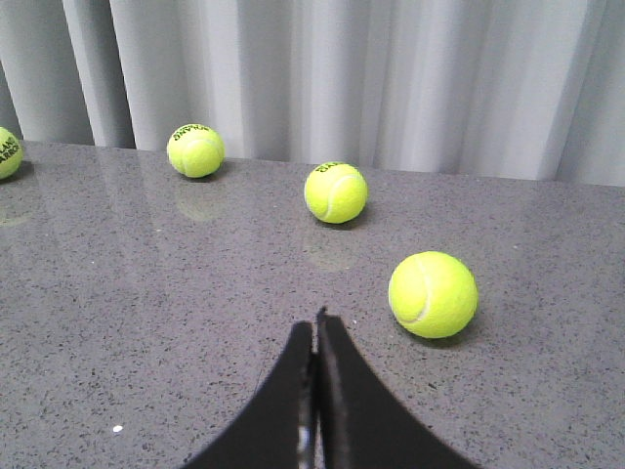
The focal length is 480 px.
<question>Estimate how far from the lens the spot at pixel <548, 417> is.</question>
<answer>About 32.3 cm</answer>
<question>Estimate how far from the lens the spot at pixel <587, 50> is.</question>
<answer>About 56.8 cm</answer>
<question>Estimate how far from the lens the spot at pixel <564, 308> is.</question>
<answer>About 41.7 cm</answer>
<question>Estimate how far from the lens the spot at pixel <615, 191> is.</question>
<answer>About 60.6 cm</answer>
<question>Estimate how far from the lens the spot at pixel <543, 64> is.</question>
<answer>About 57.7 cm</answer>
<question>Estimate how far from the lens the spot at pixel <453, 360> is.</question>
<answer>About 36.4 cm</answer>
